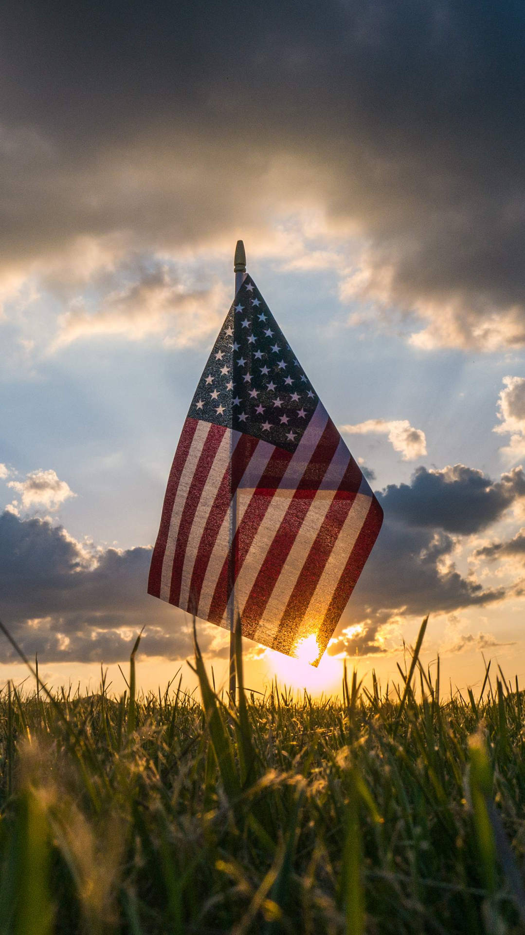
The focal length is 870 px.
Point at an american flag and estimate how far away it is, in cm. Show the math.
Position in the image: (262, 495)
Edges: (245, 279), (277, 649)
Apparent size = √((277 - 245)² + (649 - 279)²) = 371 px
Real size ≈ 35.9 cm
Depth = focal length · real size / apparent size = 870 · 35.9 / 371 = 84.2 cm
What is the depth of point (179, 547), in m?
0.838
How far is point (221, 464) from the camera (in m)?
0.843
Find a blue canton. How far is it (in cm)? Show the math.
Position in the image: (255, 377)
Edges: (245, 278), (274, 444)
Apparent size = √((274 - 245)² + (444 - 278)²) = 169 px
Real size ≈ 16.6 cm
Depth = focal length · real size / apparent size = 870 · 16.6 / 169 = 85.5 cm
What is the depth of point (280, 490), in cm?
84.0
